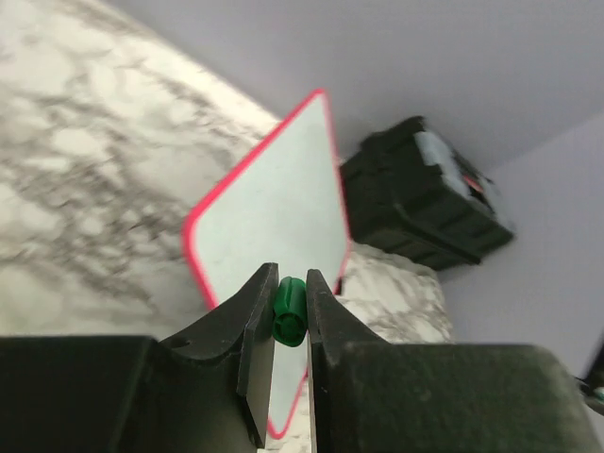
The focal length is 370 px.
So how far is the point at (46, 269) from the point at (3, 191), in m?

0.080 m or so.

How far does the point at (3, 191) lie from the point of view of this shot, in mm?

Estimated at 324 mm.

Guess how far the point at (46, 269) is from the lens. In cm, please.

It's about 32.2 cm away.

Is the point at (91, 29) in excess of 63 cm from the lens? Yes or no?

no

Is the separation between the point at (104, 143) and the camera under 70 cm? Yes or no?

yes

